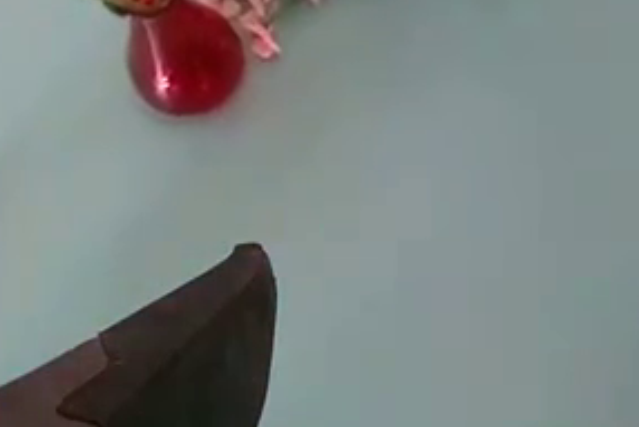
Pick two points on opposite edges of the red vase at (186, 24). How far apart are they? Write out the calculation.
Physical size ≈ 5.4 cm
Edges: (128, 45), (221, 13)
Apparent size = √((221 - 128)² + (45 - 13)²) = 98 px
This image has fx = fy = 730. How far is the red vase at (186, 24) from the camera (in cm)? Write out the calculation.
Depth = focal length · physical size / apparent size = 730 · 5.4 / 98 = 40.2 cm
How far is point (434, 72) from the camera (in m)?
0.455
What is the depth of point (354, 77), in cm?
45.4
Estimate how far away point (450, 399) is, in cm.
37.9
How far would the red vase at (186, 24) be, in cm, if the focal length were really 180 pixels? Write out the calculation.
Depth = focal length · physical size / apparent size = 180 · 5.4 / 98 = 9.9 cm
